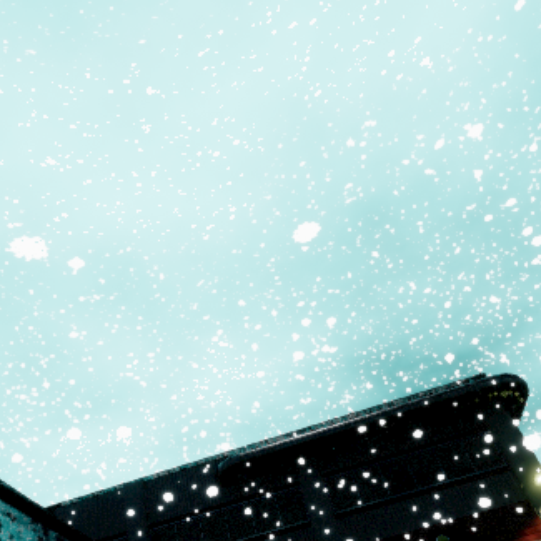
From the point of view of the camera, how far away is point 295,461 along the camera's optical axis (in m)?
22.3

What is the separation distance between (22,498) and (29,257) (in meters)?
1.26

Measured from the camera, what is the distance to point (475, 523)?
1942 cm

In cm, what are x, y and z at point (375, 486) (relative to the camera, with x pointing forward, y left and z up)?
(2121, -430, -905)

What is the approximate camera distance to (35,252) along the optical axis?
2.58m

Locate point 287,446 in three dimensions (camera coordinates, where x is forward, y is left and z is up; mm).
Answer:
(21702, -681, -7591)

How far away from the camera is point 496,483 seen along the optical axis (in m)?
20.4

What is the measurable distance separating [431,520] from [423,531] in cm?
57

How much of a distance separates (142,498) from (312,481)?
7.80m

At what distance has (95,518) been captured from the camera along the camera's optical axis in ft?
73.2

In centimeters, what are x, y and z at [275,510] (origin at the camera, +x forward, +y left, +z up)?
(2122, -22, -1027)

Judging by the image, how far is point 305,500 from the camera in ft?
68.9

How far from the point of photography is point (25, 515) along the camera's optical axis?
67.1 inches

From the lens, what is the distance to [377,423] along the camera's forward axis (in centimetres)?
2175

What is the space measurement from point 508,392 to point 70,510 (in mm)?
20025

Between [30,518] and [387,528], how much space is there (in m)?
21.0

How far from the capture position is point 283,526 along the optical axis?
20524 mm
